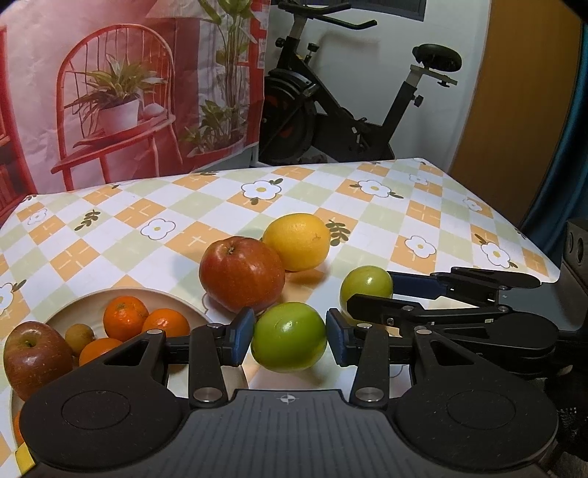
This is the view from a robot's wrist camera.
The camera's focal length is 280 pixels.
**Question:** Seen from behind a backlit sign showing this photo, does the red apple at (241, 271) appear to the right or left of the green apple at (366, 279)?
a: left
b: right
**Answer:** b: right

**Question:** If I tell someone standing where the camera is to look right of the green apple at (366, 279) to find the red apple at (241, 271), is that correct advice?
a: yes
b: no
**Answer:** b: no

